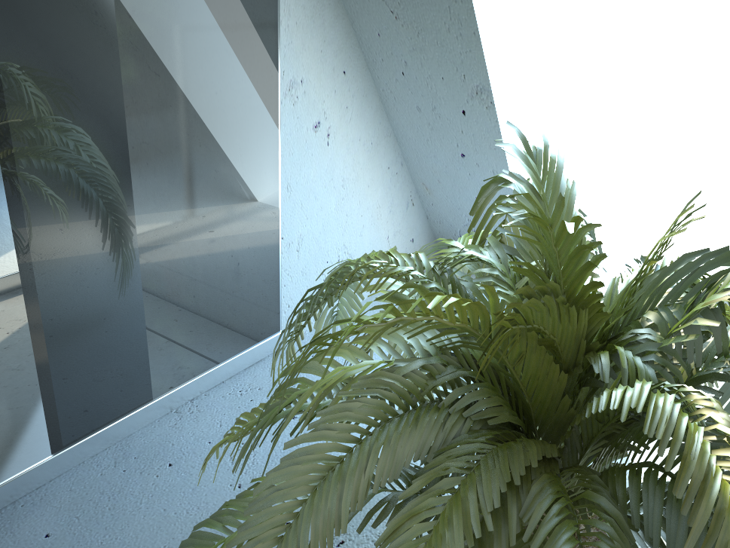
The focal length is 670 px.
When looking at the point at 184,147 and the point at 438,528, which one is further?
the point at 184,147

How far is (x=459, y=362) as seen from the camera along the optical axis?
37.0 inches

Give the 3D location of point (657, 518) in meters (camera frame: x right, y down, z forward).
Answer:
(0.32, 0.27, 0.74)

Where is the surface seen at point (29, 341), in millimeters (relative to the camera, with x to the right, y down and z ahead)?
(-697, 141, 1387)

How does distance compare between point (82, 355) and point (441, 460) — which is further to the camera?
point (82, 355)

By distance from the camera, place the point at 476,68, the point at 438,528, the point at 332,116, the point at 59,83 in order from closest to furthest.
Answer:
the point at 438,528 → the point at 59,83 → the point at 476,68 → the point at 332,116

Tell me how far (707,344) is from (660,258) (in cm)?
21

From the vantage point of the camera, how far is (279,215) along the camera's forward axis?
1.93 metres

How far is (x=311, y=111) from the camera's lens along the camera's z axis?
75.4 inches

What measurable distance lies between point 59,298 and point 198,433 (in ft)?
1.66

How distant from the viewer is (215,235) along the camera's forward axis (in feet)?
5.71

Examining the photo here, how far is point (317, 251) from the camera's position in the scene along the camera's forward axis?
213 centimetres

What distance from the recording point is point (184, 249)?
167 centimetres

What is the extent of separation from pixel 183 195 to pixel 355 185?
0.72 m

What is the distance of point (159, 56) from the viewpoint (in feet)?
4.77

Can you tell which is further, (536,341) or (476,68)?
(476,68)

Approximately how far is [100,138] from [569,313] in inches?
40.7

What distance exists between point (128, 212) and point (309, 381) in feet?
2.45

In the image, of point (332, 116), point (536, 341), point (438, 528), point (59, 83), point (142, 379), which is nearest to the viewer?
point (438, 528)

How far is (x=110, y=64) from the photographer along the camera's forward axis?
4.47ft

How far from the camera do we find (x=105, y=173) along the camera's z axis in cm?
142

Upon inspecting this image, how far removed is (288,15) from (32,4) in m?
0.69

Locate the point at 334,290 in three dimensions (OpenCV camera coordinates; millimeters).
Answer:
(-50, 27, 1075)
